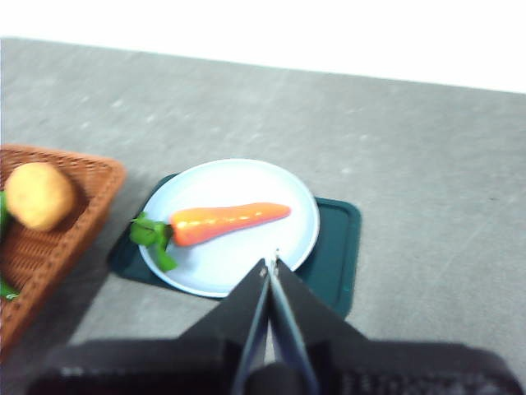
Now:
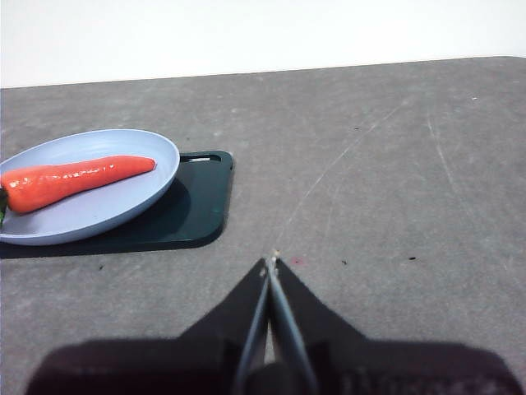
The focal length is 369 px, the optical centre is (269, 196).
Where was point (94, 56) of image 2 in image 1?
[231, 37]
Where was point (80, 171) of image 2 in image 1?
[233, 217]
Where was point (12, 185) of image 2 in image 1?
[179, 226]
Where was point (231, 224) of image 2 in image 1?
[357, 305]
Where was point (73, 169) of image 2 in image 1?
[227, 215]
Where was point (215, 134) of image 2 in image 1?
[344, 171]
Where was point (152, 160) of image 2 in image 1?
[289, 209]
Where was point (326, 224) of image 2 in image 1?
[448, 331]
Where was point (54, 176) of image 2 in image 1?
[212, 221]
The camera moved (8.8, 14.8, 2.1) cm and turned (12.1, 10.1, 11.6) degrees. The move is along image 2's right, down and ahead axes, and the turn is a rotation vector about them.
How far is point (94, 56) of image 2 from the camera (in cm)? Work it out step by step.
Same point in image 1: (231, 37)
Lens distortion: small
Without the rotation = (231, 37) rotated by (-12.1, -10.1, -11.6) degrees = (145, 135)
Shift in y = 135 − 56 = 79 px
Pixels from centre = 135 − 196 = -61 px
Depth = (focal length × move down − pixels from centre × move ahead) / shift = (369 × 14.8 − (-61) × 2.1) / 79 = (5461.2 − (-128.1)) / 79 = 5589.3 / 79 = 70.8 cm
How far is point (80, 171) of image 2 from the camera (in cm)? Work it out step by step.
Same point in image 1: (233, 217)
Lens distortion: small
Without the rotation = (233, 217) rotated by (-12.1, -10.1, -11.6) degrees = (177, 313)
Shift in y = 313 − 171 = 142 px
Pixels from centre = 313 − 196 = 117 px
Depth = (focal length × move down − pixels from centre × move ahead) / shift = (369 × 14.8 − 117 × 2.1) / 142 = (5461.2 − 245.7) / 142 = 5215.5 / 142 = 36.7 cm
